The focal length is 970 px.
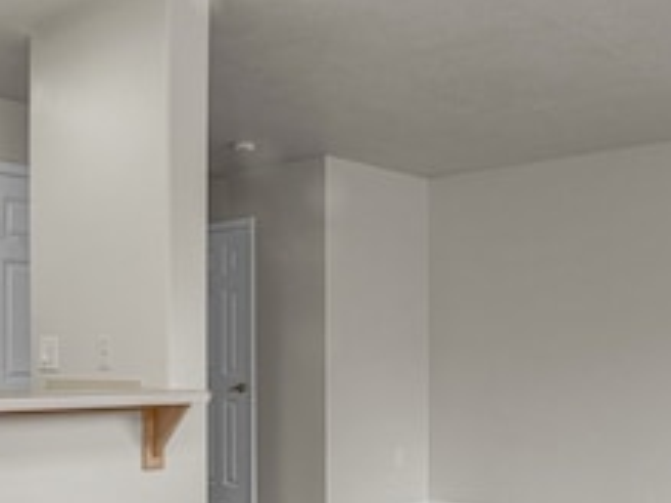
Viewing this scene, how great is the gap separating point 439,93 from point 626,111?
106cm

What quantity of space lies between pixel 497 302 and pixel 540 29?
2888 mm

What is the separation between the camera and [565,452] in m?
6.04

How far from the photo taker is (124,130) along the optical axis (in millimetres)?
3456

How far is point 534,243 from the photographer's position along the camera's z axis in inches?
249

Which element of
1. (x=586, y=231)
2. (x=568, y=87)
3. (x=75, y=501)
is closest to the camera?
(x=75, y=501)

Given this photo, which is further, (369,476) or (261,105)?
(369,476)

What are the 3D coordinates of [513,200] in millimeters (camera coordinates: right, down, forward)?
(1170, -314, 6446)

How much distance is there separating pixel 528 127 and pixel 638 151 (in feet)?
2.95

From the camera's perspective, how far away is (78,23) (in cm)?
368

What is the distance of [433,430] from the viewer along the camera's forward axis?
6.73 metres

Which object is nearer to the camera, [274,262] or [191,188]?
[191,188]

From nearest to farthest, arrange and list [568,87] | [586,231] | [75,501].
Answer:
[75,501], [568,87], [586,231]

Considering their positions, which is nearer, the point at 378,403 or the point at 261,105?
the point at 261,105

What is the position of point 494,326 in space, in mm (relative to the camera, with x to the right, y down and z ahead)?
(1071, 517, 6472)

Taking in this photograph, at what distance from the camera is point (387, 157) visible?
626cm

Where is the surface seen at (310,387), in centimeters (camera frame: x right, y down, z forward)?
(-16, 89, 614)

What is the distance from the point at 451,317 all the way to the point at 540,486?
4.31 ft

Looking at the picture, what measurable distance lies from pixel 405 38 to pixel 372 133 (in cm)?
164

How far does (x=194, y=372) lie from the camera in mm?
3304

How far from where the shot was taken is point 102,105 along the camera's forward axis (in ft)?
11.6

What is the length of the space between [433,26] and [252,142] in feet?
7.25

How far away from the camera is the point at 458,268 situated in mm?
6706
